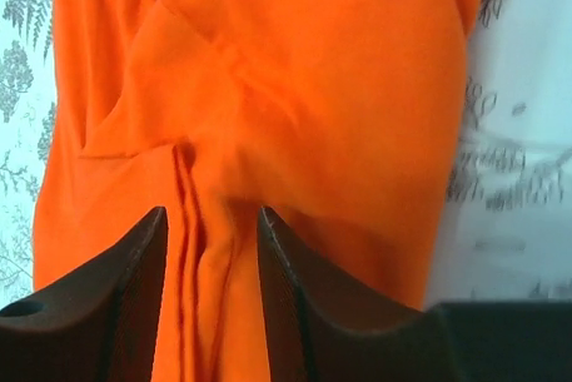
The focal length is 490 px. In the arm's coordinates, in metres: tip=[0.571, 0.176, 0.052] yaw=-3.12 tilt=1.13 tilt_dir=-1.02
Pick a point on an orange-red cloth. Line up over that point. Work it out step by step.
Orange-red cloth: pixel (272, 60)
Going straight down, the gripper lands at: (250, 212)
Offset right in the picture ≈ 0.008 m
Offset up in the picture ≈ 0.049 m
Picture right, in the arm's axes = (cos(yaw), sin(yaw)) = (cos(-3.12), sin(-3.12)) = (-1.000, -0.022)
Picture up, in the arm's axes = (-sin(yaw), cos(yaw)) = (0.022, -1.000)
Move = offset right × picture right + offset up × picture up = 0.008 × (-1.000, -0.022) + 0.049 × (0.022, -1.000) = (-0.007, -0.049) m
New position = tip + move = (0.571, 0.176) + (-0.007, -0.049) = (0.564, 0.127) m
Length of the move = √((-0.007)² + (-0.049)²) = 0.049 m
Lined up to begin with (within 0.02 m)? 0.049 ≥ 0.02, so no
